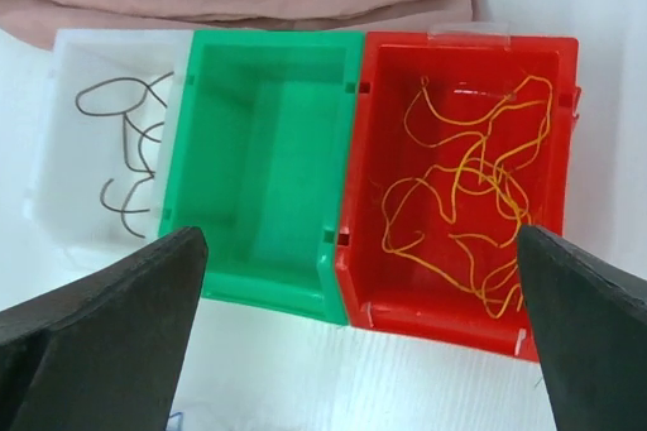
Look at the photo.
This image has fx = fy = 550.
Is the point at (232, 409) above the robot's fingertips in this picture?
no
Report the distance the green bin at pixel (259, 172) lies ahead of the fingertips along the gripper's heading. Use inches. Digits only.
7.2
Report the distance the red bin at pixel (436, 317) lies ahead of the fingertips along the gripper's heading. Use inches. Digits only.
2.2
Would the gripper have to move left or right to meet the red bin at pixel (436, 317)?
right
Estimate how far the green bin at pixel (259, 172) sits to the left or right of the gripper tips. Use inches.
3.0 left
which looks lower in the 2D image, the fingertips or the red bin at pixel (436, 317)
the red bin at pixel (436, 317)
